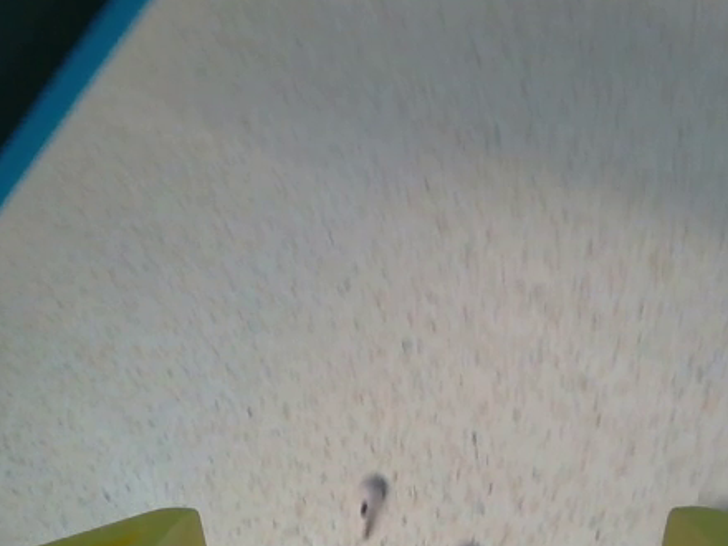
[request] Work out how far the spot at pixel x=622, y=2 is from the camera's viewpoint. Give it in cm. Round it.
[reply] roughly 42 centimetres
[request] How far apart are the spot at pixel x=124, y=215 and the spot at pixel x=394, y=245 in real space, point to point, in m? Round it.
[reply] roughly 0.26 metres
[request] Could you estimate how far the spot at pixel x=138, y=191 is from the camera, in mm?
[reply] roughly 570 millimetres
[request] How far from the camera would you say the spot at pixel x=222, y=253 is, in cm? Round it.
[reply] roughly 50 centimetres
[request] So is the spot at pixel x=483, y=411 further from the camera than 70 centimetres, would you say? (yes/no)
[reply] no
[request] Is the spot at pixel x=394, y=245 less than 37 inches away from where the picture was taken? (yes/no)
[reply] yes
